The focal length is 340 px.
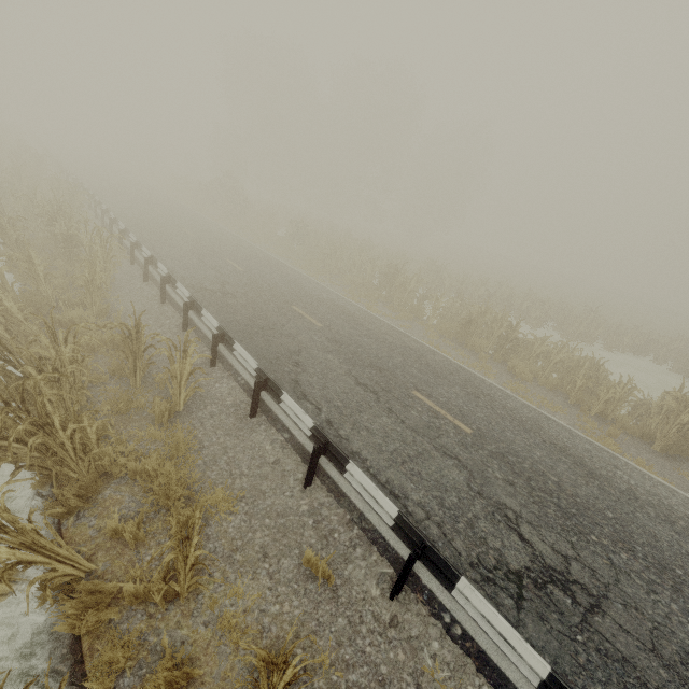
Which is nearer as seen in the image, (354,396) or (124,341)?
(124,341)

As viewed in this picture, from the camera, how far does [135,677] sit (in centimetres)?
331

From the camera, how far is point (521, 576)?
498 cm

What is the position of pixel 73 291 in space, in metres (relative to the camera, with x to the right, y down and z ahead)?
(-7.94, -1.56, 10.10)

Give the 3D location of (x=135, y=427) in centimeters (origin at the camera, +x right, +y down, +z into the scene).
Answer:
(-357, 142, 587)

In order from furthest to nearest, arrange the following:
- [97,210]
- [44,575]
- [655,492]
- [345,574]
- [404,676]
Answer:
[97,210]
[655,492]
[345,574]
[404,676]
[44,575]

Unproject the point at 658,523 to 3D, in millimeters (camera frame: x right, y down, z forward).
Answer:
(6106, 3488, 6703)

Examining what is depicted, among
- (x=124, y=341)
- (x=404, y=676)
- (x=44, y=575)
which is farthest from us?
(x=124, y=341)

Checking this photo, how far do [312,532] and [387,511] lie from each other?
3.96 ft

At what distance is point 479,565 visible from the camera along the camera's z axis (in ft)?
16.4

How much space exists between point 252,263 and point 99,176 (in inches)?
1009

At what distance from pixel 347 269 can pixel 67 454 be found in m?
18.1

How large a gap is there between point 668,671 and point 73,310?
486 inches

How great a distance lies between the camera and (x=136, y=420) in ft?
20.3

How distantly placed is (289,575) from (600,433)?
10072 millimetres

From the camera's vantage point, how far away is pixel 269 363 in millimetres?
8734

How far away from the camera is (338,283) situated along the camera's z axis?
60.7 ft

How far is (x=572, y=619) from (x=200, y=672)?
4.62 metres

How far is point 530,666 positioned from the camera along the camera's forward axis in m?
3.44

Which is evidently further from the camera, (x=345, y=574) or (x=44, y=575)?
(x=345, y=574)

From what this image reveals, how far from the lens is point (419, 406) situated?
8469 millimetres

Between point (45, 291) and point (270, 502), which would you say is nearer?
point (270, 502)
